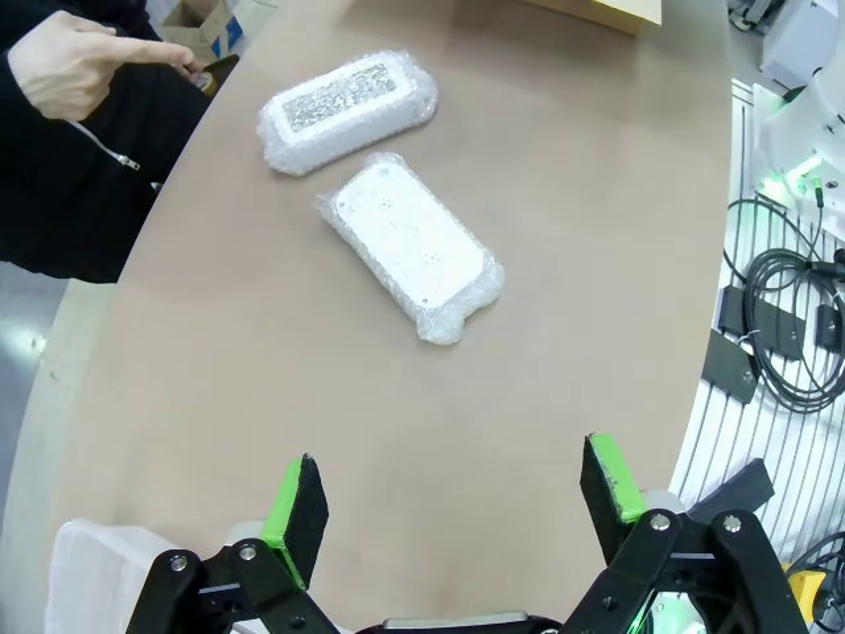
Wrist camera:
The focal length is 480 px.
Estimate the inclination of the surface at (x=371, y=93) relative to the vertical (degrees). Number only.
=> 89
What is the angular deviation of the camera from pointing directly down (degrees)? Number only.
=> 13
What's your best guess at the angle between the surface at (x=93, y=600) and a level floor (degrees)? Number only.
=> 85
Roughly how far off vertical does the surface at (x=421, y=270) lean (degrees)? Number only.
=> 89
